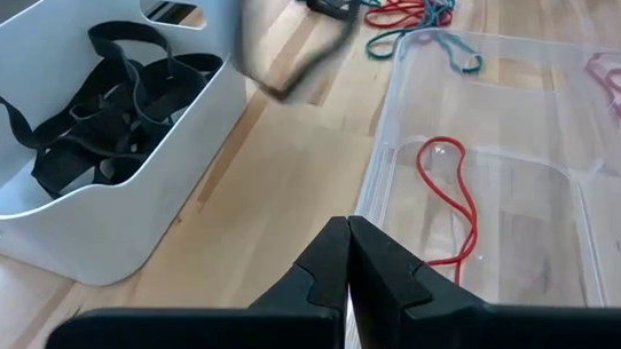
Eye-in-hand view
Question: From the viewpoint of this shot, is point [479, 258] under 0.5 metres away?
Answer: yes

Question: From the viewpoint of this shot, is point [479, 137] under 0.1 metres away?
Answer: no

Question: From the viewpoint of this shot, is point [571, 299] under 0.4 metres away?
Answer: yes

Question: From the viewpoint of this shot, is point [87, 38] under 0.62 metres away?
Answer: yes

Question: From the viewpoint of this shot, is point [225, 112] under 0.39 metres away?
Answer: yes

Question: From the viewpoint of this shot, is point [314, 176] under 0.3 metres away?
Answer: yes

